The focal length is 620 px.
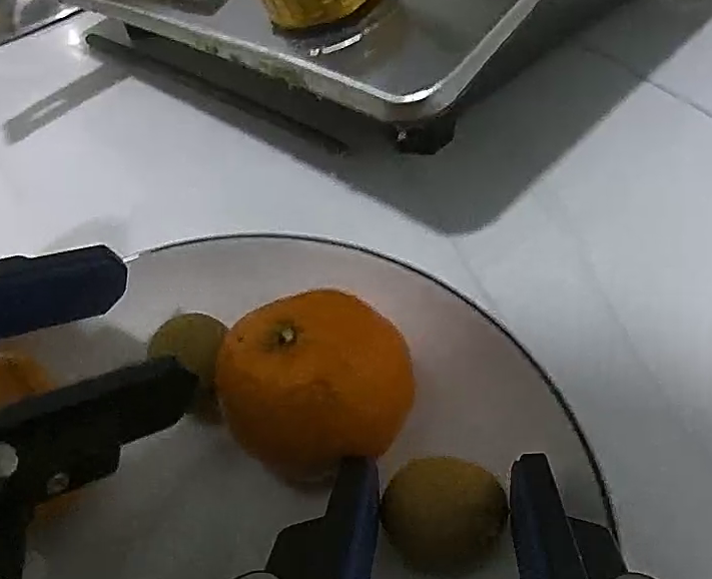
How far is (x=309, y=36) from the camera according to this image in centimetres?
17.0

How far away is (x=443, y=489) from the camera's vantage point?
0.111 metres

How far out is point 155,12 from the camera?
0.707ft

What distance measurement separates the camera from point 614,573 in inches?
3.13

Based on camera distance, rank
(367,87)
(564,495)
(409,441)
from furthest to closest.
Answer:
(367,87), (409,441), (564,495)

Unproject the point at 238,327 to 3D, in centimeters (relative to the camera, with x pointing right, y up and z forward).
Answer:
(-2.6, -0.8, 13.2)

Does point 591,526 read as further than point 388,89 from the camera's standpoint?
No

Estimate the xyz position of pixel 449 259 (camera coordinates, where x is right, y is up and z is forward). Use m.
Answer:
(0.030, 0.010, 0.195)

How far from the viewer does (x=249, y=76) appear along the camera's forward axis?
0.886 feet

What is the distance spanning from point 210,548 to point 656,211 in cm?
17.9

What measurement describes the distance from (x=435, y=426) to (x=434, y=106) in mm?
78

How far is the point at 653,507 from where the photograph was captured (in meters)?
0.133

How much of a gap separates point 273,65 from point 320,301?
0.270ft

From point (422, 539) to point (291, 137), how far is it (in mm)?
182

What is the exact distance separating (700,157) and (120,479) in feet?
0.767

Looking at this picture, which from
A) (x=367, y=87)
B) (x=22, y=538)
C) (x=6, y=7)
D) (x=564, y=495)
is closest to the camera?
(x=22, y=538)

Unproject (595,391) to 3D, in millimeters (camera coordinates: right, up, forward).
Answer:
(65, -28, 158)

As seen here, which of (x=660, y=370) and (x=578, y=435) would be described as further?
(x=660, y=370)

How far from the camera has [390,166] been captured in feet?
0.753

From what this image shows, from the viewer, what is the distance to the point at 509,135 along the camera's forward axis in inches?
9.22

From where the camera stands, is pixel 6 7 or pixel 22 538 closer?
pixel 22 538

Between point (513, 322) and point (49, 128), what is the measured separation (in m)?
0.262

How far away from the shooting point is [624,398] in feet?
0.506
